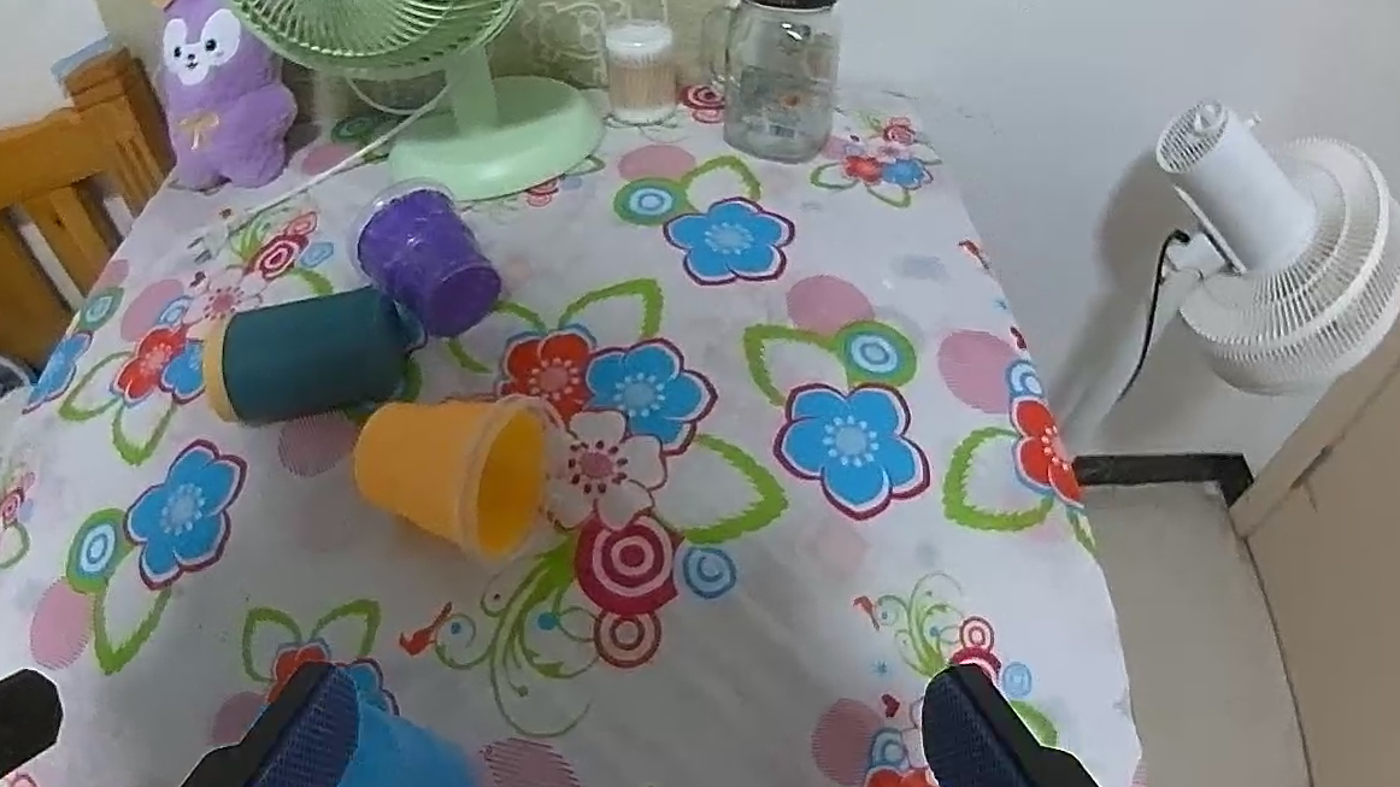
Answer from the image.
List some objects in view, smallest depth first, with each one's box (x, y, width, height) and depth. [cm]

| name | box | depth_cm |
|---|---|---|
| orange cup | [353, 397, 192, 165] | 29.8 |
| purple cup | [354, 180, 148, 157] | 39.6 |

